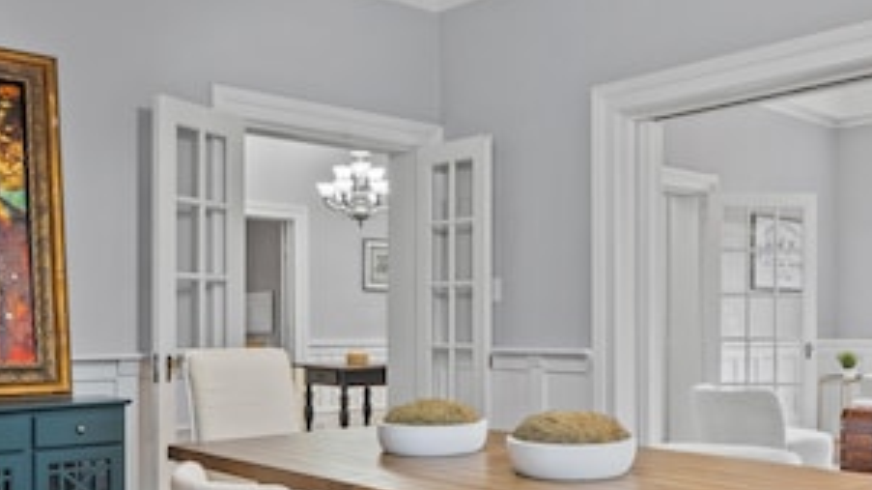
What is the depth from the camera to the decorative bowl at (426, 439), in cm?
247.3
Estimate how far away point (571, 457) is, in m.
2.10
